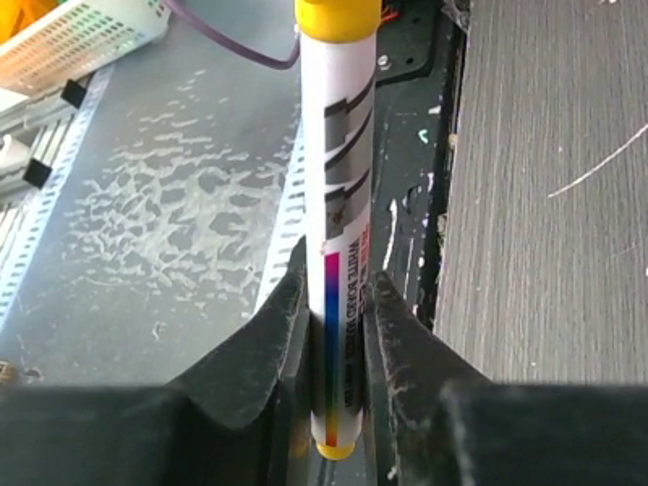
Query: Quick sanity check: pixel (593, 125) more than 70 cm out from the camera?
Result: no
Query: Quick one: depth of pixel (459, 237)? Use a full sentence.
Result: Along the camera's viewing axis, pixel (459, 237) is 37.1 cm out.
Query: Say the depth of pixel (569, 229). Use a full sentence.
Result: Seen from the camera, pixel (569, 229) lies at a depth of 33.2 cm.
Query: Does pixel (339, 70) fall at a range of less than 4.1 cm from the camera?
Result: no
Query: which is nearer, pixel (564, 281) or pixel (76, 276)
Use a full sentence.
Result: Between pixel (564, 281) and pixel (76, 276), the one closer to the camera is pixel (564, 281).
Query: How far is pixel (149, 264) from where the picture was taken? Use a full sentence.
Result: The image puts pixel (149, 264) at a depth of 54.0 cm.
